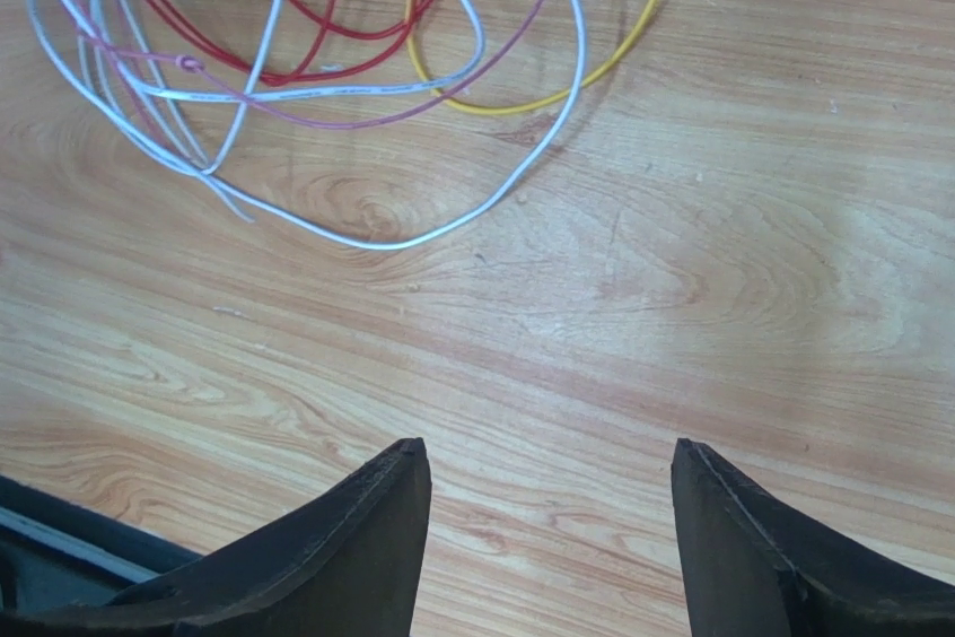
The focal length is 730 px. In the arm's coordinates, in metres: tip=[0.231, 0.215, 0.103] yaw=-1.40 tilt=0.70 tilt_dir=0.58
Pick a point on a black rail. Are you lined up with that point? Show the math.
Black rail: pixel (7, 530)
Going straight down, the gripper lands at: (643, 360)
Error right in the picture ~ -0.333 m
Error up in the picture ~ -0.113 m
Picture right, in the arm's axes = (cos(yaw), sin(yaw)) = (cos(-1.40), sin(-1.40)) = (0.170, -0.985)
Picture up, in the arm's axes = (-sin(yaw), cos(yaw)) = (0.985, 0.170)
Move = error right * picture right + error up * picture up = -0.333 * (0.170, -0.985) + (-0.113) * (0.985, 0.170) = (-0.168, 0.309) m
New position = tip + move = (0.231, 0.215) + (-0.168, 0.309) = (0.063, 0.524) m
Distance to move = sqrt((-0.168)**2 + 0.309**2) = 0.352 m
Lined up (within 0.02 m)? 0.352 >= 0.02, so no
